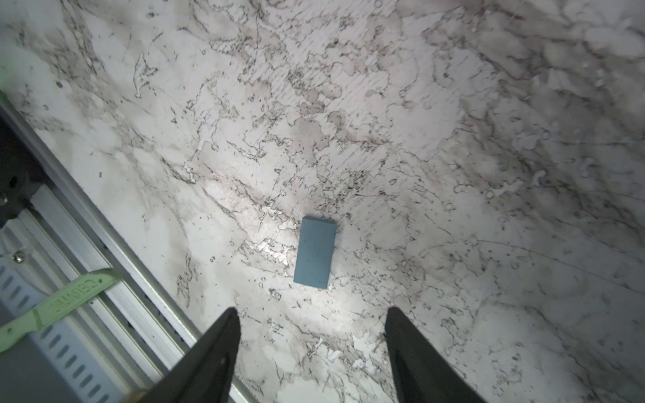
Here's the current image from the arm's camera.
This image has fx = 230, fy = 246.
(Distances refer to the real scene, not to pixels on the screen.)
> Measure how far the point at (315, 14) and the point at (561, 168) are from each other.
19.1 centimetres
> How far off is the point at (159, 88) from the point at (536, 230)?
29.0 centimetres
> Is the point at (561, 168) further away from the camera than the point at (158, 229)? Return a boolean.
False
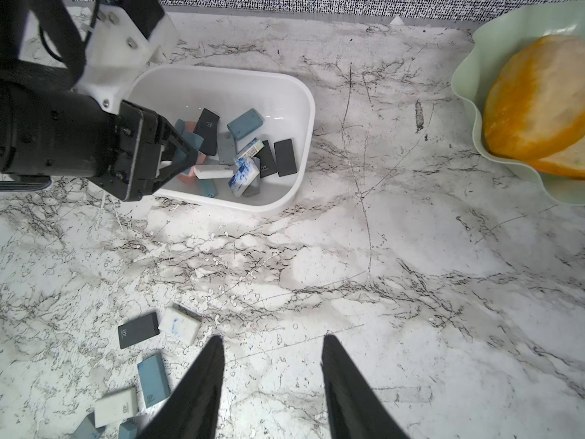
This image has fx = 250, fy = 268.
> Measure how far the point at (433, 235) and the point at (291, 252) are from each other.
16.9 centimetres
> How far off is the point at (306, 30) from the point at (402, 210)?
31.5 centimetres
